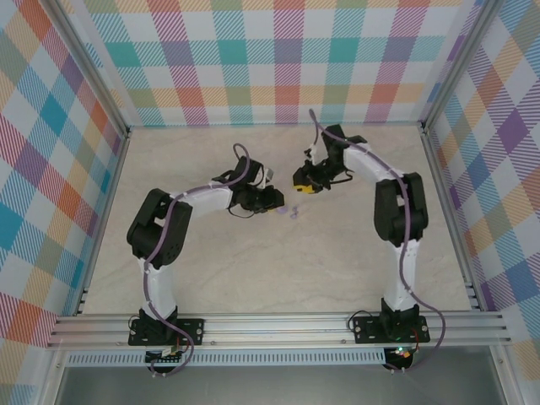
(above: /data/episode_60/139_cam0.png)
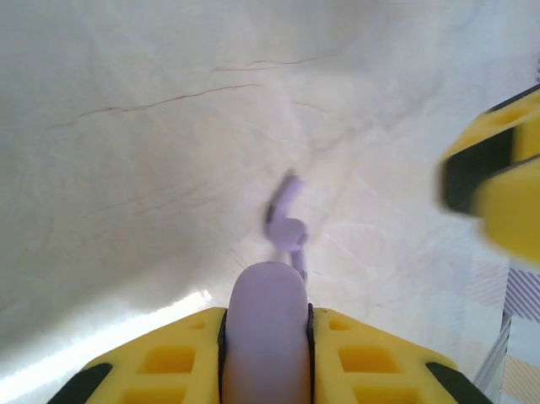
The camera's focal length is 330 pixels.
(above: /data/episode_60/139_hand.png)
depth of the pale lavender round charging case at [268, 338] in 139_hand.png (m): 0.068
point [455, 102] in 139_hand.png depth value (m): 0.264
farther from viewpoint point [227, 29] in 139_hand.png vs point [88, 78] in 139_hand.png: point [227, 29] in 139_hand.png
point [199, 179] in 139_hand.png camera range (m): 0.117
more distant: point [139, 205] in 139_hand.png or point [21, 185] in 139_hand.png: point [139, 205] in 139_hand.png
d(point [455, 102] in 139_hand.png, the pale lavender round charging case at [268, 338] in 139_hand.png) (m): 0.270
